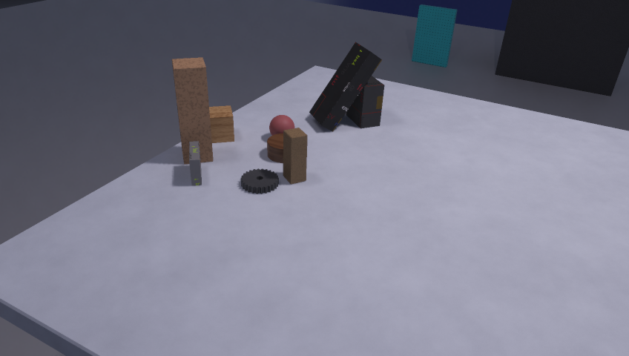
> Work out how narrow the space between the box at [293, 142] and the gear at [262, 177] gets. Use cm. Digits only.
1.2
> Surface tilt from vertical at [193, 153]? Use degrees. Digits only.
90
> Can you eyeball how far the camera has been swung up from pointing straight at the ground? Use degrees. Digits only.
59
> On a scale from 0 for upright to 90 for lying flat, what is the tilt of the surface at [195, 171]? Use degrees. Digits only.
0
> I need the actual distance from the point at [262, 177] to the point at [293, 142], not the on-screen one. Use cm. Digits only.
7.0
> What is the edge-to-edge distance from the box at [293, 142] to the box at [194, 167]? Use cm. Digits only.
11.0
